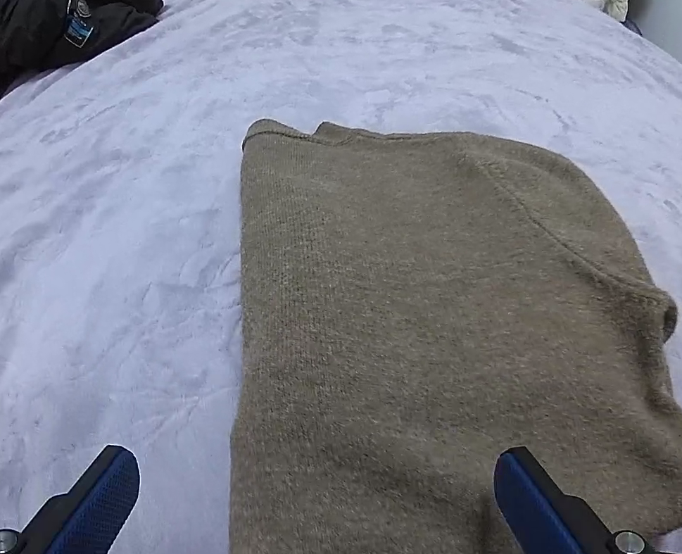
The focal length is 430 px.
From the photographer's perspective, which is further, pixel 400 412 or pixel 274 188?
pixel 274 188

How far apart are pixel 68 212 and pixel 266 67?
269mm

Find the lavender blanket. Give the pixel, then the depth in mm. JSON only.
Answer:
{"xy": [43, 281], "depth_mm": 234}

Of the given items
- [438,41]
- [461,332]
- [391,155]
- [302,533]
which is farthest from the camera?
[438,41]

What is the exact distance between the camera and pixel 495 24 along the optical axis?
559 mm

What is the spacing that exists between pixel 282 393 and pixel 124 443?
88 millimetres

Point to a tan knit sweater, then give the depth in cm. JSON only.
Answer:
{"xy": [423, 337], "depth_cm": 16.0}

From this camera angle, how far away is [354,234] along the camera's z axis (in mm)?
202

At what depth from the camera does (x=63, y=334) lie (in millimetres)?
203

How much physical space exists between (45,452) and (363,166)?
0.249m

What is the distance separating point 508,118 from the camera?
14.69 inches

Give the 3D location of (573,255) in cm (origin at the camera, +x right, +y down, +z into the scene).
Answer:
(11.3, -1.3, 18.9)

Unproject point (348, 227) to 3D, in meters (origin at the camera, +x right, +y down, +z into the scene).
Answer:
(0.003, -0.024, 0.206)

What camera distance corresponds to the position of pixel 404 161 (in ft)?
0.933

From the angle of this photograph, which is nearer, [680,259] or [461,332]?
[461,332]

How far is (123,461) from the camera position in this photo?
0.311ft

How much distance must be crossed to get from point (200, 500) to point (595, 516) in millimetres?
145

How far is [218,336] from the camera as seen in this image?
0.204 metres

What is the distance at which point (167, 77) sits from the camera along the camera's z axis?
438 millimetres
